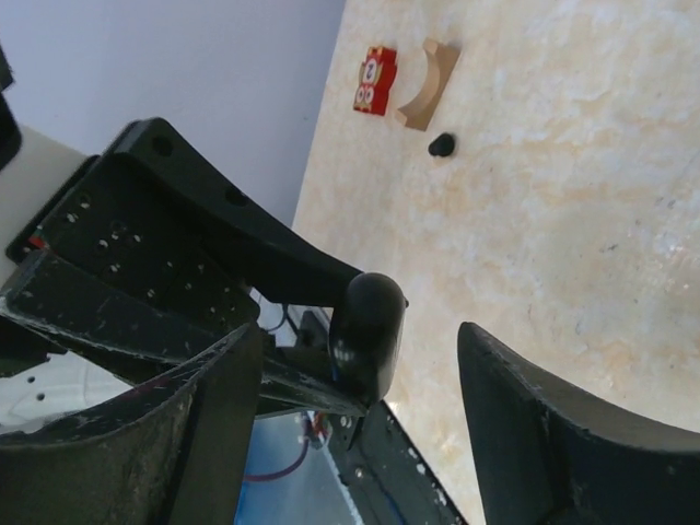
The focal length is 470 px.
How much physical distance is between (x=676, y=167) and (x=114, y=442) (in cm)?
27.6

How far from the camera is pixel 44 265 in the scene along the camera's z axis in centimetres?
15.2

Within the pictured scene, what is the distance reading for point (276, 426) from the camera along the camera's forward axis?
735 millimetres

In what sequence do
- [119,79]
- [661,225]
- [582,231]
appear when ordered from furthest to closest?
[119,79]
[582,231]
[661,225]

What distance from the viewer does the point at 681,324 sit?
22.8 centimetres

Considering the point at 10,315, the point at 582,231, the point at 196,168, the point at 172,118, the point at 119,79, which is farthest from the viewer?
the point at 172,118

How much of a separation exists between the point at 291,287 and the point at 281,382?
0.176 ft

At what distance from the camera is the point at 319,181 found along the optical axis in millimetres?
669

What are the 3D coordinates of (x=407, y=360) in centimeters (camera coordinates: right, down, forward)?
(5.4, 9.1, 43.9)

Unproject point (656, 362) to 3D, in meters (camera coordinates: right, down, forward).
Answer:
(0.160, 0.052, 0.237)

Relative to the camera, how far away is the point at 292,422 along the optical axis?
0.674m

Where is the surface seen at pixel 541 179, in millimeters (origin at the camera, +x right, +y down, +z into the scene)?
(131, -56, 316)

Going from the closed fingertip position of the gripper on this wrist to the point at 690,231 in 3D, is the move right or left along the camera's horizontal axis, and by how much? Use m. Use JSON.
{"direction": "right", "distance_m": 0.168}

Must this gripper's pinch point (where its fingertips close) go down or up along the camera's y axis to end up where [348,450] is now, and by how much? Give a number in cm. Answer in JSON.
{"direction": "down", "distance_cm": 18.3}

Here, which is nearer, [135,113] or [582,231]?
[582,231]

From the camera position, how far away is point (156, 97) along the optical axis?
0.662 metres

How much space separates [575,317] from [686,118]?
0.124 meters

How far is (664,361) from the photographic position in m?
0.233

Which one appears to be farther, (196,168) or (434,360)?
(434,360)

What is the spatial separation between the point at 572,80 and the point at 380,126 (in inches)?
9.99

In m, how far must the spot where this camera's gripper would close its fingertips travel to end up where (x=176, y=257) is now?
0.092

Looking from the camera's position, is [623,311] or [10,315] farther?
[623,311]

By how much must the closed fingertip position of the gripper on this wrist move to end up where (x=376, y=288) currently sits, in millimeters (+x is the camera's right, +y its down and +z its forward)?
(6, -13, 11)

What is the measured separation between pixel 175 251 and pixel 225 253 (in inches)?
0.80

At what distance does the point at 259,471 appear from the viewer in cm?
78.3

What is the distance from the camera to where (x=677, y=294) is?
0.230 m

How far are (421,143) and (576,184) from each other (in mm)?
189
